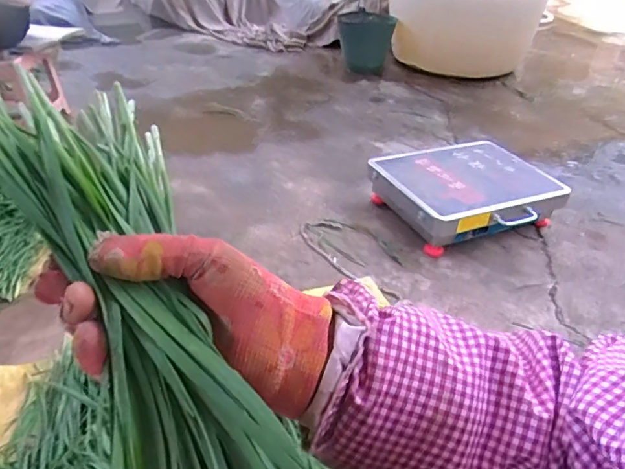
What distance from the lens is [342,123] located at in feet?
5.576

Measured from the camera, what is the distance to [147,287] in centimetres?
25.5

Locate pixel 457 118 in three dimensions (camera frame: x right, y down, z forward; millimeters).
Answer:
(522, -419, 1790)

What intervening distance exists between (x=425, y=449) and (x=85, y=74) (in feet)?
6.762

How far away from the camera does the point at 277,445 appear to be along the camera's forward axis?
0.663ft

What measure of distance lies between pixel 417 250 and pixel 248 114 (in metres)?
0.860

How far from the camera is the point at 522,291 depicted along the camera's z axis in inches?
41.46

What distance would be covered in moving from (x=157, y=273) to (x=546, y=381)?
0.234m

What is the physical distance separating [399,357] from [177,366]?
0.116 metres

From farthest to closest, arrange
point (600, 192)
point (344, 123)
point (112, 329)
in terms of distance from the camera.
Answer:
1. point (344, 123)
2. point (600, 192)
3. point (112, 329)

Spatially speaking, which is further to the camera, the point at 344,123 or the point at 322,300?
the point at 344,123

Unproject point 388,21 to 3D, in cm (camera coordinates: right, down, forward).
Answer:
(30.6, -85.2, 199.1)

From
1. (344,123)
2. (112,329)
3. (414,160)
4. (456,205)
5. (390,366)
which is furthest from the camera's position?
(344,123)

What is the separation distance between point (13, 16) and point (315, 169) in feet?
3.010

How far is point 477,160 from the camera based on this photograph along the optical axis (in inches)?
51.05

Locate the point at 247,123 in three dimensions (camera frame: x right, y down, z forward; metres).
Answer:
(-0.214, -0.366, 1.638)

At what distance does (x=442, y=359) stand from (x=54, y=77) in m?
1.683

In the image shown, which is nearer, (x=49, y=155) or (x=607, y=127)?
(x=49, y=155)

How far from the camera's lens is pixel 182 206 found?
1199 millimetres

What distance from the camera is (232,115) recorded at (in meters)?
1.677

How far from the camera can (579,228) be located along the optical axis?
127.3cm

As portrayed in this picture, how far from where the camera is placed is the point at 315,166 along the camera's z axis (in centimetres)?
143.3

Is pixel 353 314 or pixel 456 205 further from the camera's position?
pixel 456 205
